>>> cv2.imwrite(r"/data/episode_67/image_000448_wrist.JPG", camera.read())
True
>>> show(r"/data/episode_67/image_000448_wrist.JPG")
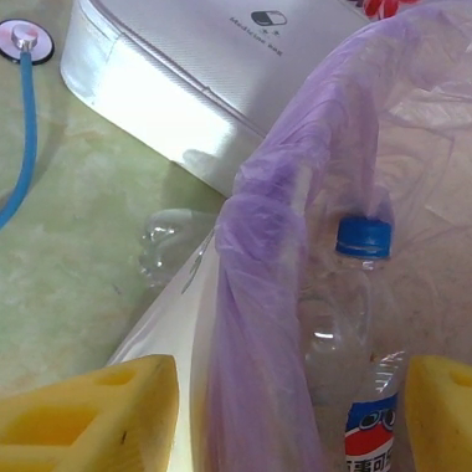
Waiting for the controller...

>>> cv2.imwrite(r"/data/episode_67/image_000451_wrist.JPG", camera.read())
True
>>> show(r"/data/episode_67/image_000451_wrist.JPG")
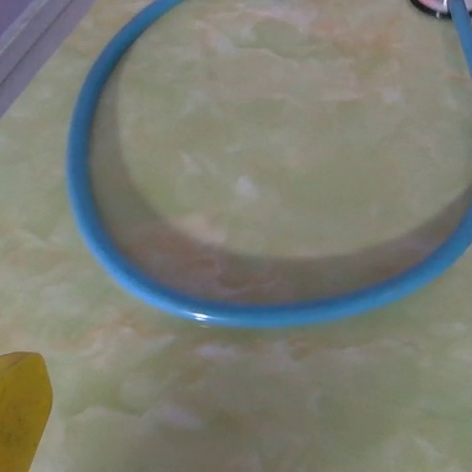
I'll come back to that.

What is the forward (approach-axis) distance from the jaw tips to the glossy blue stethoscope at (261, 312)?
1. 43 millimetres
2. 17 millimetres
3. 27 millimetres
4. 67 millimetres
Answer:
4.
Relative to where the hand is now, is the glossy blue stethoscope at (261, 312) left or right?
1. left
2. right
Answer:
1.
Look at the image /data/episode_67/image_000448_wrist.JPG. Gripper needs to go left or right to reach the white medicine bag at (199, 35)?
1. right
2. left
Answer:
2.
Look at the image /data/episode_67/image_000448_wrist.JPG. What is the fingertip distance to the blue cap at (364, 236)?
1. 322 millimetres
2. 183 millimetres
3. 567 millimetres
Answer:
2.
